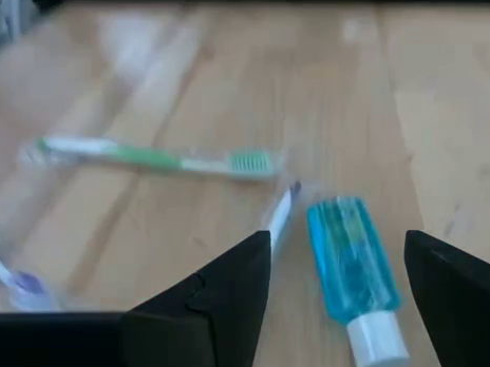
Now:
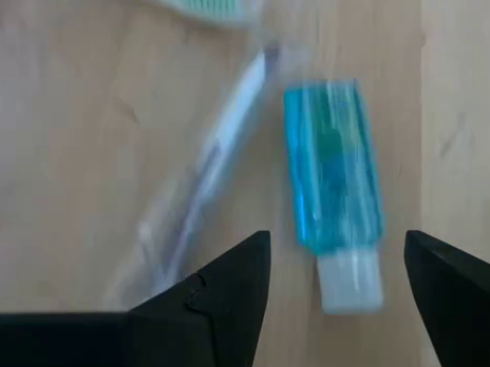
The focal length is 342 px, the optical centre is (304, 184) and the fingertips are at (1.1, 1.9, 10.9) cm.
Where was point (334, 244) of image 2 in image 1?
[356, 311]
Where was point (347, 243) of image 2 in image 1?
[368, 309]
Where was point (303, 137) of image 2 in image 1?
[324, 235]
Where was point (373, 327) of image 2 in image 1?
out of view
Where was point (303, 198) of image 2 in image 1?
[326, 280]
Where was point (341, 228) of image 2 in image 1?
[361, 298]
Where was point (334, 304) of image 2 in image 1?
[365, 363]
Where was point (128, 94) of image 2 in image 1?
[200, 231]
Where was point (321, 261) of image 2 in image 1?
[349, 328]
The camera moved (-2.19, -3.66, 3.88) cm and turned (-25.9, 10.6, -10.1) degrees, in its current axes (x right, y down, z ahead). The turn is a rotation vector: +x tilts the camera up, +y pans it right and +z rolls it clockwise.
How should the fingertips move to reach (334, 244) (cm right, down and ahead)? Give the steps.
Match in image 1: (356, 311)
Lens distortion: small
Without the rotation = (356, 311) rotated by (25.9, -10.6, 10.1) degrees = (282, 152)
Shift in y = 152 - 244 = -92 px
Pixels from centre = 152 - 184 = -32 px
Depth = (focal length * move down - pixels from centre * move ahead) / shift = (342 * (-3.66) - (-32) * 3.88) / (-92) = (-1251.72 - (-124.16)) / (-92) = -1127.56 / (-92) = 12.3 cm
Right of the camera = (x - centre x) * depth / focal length = (334 - 304) * 12.3 / 342 = 1.1 cm
Down from the camera = (y - centre y) * depth / focal length = (244 - 184) * 12.3 / 342 = 2.2 cm
Offset = (right, down, depth) - fingertips = (1.1, 2.2, 12.3) - (1.1, 1.9, 10.9) = (0.0, 0.3, 1.4) cm
Between the fingers? maybe
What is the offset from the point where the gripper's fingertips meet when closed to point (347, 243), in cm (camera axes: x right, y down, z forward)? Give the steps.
Match in image 1: (368, 309)
Lens distortion: small
Without the rotation = (368, 309) rotated by (25.9, -10.6, 10.1) degrees = (293, 152)
Shift in y = 152 - 243 = -91 px
Pixels from centre = 152 - 184 = -32 px
Depth = (focal length * move down - pixels from centre * move ahead) / shift = (342 * (-3.66) - (-32) * 3.88) / (-91) = (-1251.72 - (-124.16)) / (-91) = -1127.56 / (-91) = 12.4 cm
Right of the camera = (x - centre x) * depth / focal length = (347 - 304) * 12.4 / 342 = 1.6 cm
Down from the camera = (y - centre y) * depth / focal length = (243 - 184) * 12.4 / 342 = 2.1 cm
Offset = (right, down, depth) - fingertips = (1.6, 2.1, 12.4) - (1.1, 1.9, 10.9) = (0.5, 0.2, 1.5) cm
Between the fingers? maybe
